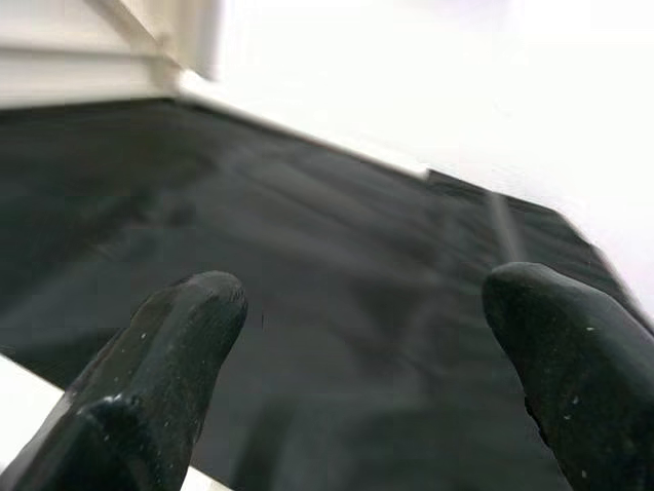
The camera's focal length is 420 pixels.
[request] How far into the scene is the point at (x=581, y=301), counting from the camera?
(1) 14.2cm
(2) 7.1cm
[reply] (2)
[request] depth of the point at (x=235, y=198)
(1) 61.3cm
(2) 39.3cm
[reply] (2)
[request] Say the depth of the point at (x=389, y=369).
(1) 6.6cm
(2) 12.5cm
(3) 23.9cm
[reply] (3)
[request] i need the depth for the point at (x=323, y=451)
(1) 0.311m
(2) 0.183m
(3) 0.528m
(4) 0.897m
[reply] (2)
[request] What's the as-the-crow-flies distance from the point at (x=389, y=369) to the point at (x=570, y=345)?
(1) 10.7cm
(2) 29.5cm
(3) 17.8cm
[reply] (3)
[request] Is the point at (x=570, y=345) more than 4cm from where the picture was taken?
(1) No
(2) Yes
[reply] (2)
